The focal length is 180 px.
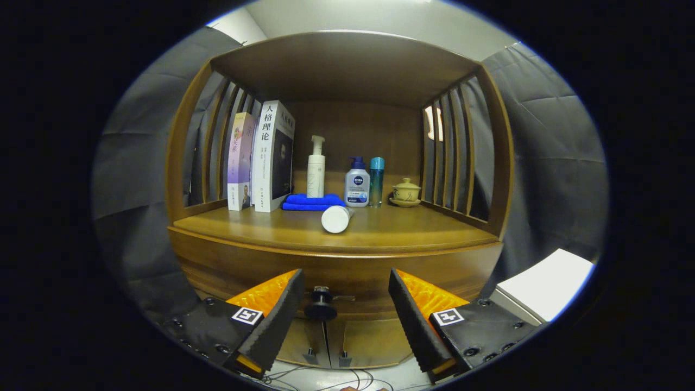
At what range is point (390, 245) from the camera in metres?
0.196

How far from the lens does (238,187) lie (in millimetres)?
311

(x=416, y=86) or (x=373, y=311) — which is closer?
(x=373, y=311)

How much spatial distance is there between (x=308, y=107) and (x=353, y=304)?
57.6 centimetres

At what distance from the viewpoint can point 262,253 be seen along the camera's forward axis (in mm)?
172

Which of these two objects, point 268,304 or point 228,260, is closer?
point 268,304

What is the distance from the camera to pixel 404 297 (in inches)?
4.00

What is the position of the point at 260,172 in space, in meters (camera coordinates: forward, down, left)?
(0.316, -0.068, 0.179)

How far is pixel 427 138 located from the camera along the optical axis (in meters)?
0.467

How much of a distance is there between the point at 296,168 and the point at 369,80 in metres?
0.346

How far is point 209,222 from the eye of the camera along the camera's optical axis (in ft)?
0.724

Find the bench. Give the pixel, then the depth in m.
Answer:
(423,231), 0.255 m

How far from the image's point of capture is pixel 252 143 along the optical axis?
33.0cm

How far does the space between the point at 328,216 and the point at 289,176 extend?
276 mm

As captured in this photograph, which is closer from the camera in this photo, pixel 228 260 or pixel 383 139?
pixel 228 260

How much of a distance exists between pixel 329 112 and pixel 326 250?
47.3 centimetres

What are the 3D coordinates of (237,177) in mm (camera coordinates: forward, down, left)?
(305, -59, 230)

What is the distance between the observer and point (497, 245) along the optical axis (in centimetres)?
18.1
